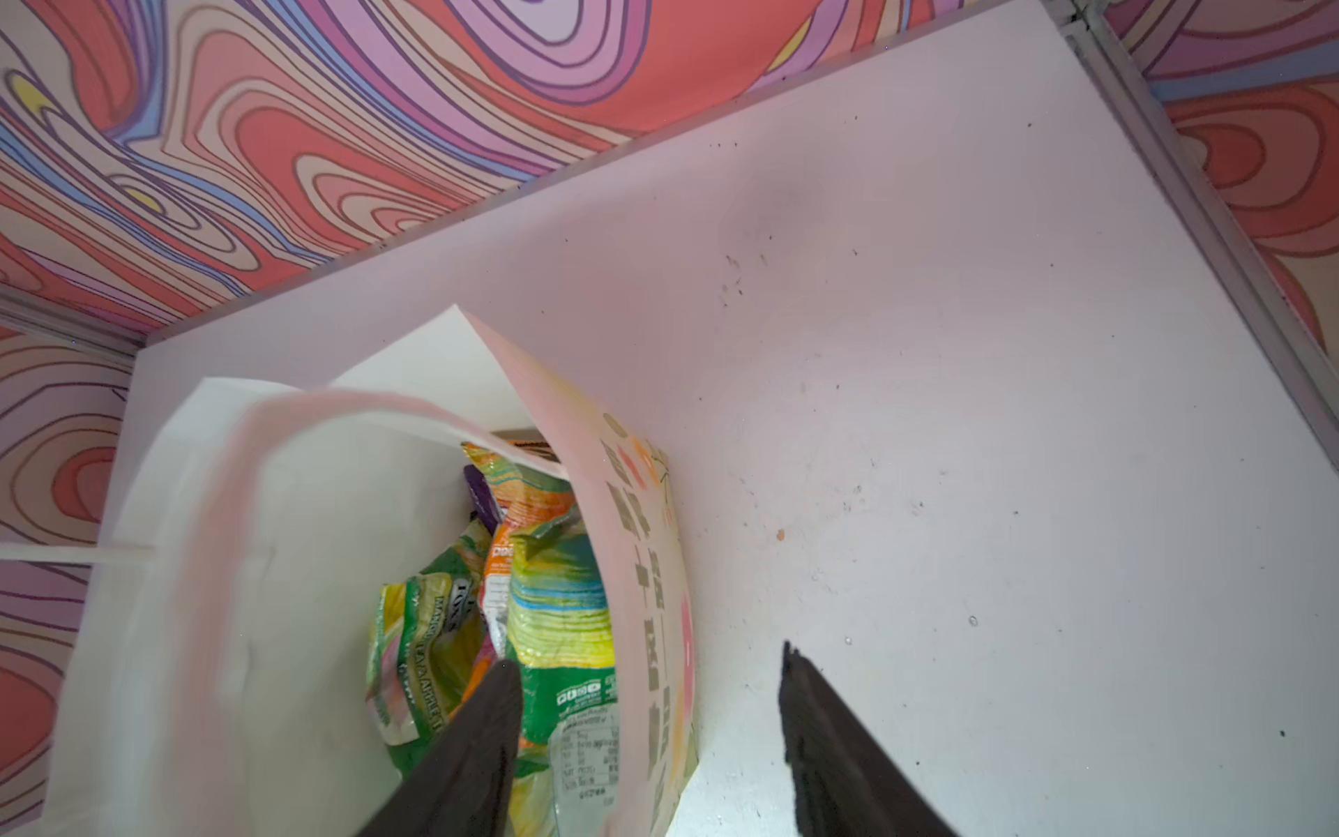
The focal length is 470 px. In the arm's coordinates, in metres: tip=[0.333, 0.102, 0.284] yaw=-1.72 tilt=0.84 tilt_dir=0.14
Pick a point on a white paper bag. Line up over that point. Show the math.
White paper bag: pixel (300, 498)
Spot straight below the gripper: (749, 614)
Error right in the picture ≈ -0.180 m
Error up in the picture ≈ 0.055 m
Picture right, in the arm's axes = (cos(yaw), sin(yaw)) = (cos(-1.72), sin(-1.72)) = (-0.149, -0.989)
Picture up, in the arm's axes = (-sin(yaw), cos(yaw)) = (0.989, -0.149)
Move = error right × picture right + error up × picture up = -0.180 × (-0.149, -0.989) + 0.055 × (0.989, -0.149) = (0.081, 0.170) m
New position = tip + move = (0.333, 0.102) + (0.081, 0.170) = (0.414, 0.272) m
Length of the move = √(0.081² + 0.170²) = 0.188 m
Lined up to begin with (within 0.02 m)? 0.188 ≥ 0.02, so no
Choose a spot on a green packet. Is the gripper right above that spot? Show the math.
Green packet: pixel (429, 626)
Spot straight below the gripper: (749, 614)
Error right in the picture ≈ -0.144 m
Error up in the picture ≈ 0.002 m
Picture right, in the arm's axes = (cos(yaw), sin(yaw)) = (cos(-1.72), sin(-1.72)) = (-0.149, -0.989)
Picture up, in the arm's axes = (-sin(yaw), cos(yaw)) = (0.989, -0.149)
Move = error right × picture right + error up × picture up = -0.144 × (-0.149, -0.989) + 0.002 × (0.989, -0.149) = (0.023, 0.142) m
New position = tip + move = (0.333, 0.102) + (0.023, 0.142) = (0.356, 0.244) m
Length of the move = √(0.023² + 0.142²) = 0.144 m
Lined up (within 0.02 m)? 0.144 ≥ 0.02, so no
